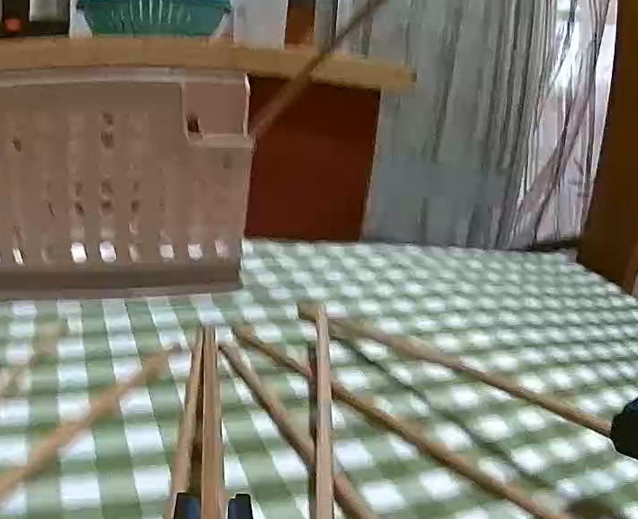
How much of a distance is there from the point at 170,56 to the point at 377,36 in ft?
3.639

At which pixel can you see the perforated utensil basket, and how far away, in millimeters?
(106, 191), 320 millimeters

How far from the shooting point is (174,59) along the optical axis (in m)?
0.638

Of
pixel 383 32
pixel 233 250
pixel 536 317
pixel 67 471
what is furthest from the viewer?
pixel 383 32

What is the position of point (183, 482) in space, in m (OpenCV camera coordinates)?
(-0.047, 0.079, 0.182)

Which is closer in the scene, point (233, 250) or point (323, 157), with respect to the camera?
point (233, 250)

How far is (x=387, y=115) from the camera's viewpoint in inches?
66.34

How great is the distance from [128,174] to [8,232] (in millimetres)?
84

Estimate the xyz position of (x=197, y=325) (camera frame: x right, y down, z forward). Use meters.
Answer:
(-0.072, 0.039, 0.326)

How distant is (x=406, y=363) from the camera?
32.0 cm

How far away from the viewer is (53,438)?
20.0 centimetres

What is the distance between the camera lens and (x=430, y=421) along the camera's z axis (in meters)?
0.265

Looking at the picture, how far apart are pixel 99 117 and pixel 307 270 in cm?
20.7

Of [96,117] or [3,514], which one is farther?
[96,117]

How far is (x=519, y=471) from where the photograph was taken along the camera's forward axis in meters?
0.236

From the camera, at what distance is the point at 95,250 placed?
328mm

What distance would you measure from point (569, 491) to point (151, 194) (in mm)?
283

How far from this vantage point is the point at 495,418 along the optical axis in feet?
0.913
